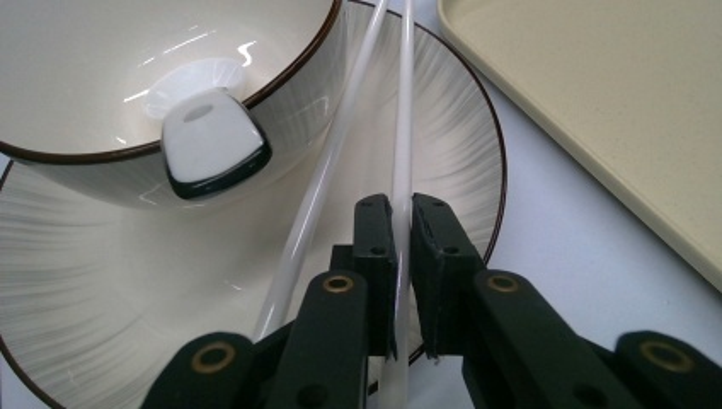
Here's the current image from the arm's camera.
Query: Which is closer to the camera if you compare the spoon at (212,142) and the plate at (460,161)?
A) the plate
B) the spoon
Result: B)
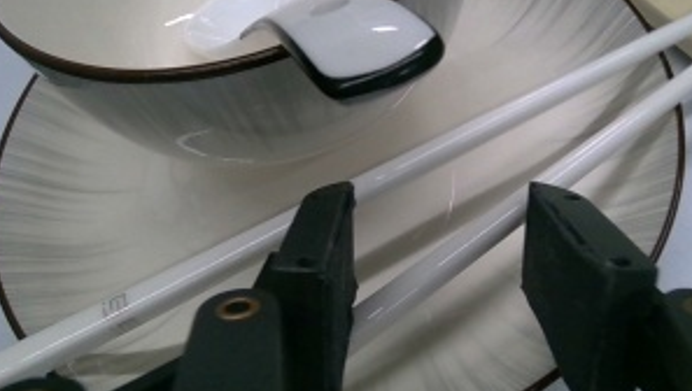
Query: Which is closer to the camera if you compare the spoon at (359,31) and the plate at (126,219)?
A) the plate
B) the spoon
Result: B)
